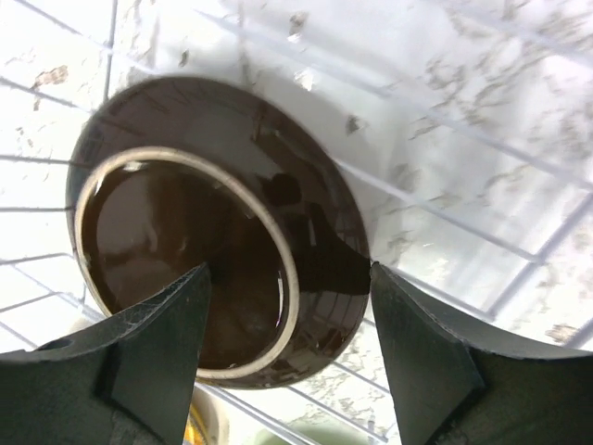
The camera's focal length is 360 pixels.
If I drew a straight line from point x=126, y=425 to point x=208, y=247, how long would it be? Give it in mm.
73 millimetres.

How much farther into the scene does point x=441, y=59 lie than point x=469, y=357? Give it in mm.
66 millimetres.

Between point x=397, y=272 and point x=21, y=63, what's the distance? Give it in mm.
231 millimetres.

Please tell me the depth of point x=208, y=247 as seen from the camera. Give it in mm.
140 millimetres.

Point x=397, y=272 vs point x=126, y=425, which is nearer the lens?
Point x=126, y=425.

What's the z-distance of point x=277, y=390 from the camera? Give it in mm.
231 millimetres.

What's the as-the-crow-flies distance from point x=469, y=357 to point x=441, y=59? Give it in mm.
110 millimetres.

